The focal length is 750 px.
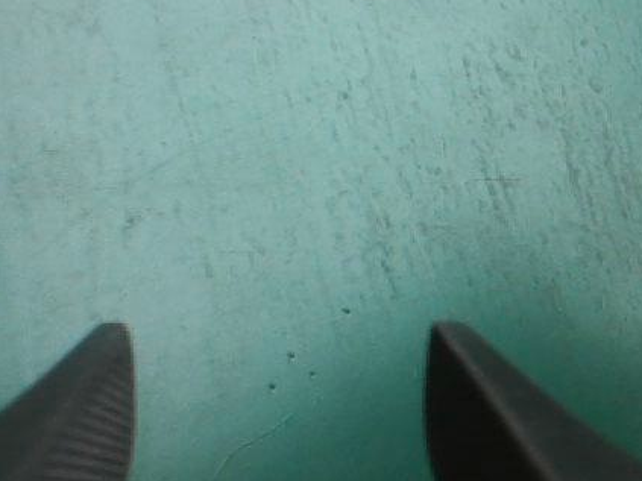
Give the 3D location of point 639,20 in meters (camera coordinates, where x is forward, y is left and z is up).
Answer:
(0.444, -0.186, 0.129)

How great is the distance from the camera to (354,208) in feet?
1.083

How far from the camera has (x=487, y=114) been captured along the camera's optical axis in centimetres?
37.6

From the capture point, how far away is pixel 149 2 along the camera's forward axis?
31.7cm

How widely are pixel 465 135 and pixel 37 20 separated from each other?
202 millimetres

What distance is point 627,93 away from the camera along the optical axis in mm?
421

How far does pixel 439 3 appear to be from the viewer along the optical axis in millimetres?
385

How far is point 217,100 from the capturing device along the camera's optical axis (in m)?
0.317

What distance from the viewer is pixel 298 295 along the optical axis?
308 millimetres

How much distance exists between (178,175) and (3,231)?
0.070 meters

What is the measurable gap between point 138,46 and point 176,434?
157mm

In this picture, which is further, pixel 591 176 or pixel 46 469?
pixel 591 176

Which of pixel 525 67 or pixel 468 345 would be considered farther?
pixel 525 67

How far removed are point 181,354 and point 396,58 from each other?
17.8 centimetres

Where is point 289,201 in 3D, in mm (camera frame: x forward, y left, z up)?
(318, 14, 17)

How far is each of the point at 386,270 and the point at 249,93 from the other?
98 mm

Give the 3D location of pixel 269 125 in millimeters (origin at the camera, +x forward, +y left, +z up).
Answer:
(324, 22, 50)

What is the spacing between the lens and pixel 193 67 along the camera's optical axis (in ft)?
1.038

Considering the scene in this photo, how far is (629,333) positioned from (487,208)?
90 millimetres

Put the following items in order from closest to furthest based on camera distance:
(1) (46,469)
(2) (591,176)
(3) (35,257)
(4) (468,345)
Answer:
(1) (46,469) < (4) (468,345) < (3) (35,257) < (2) (591,176)

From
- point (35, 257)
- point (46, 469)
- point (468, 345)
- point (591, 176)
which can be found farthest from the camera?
point (591, 176)

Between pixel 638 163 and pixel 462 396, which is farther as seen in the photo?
pixel 638 163

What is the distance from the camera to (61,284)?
0.888ft
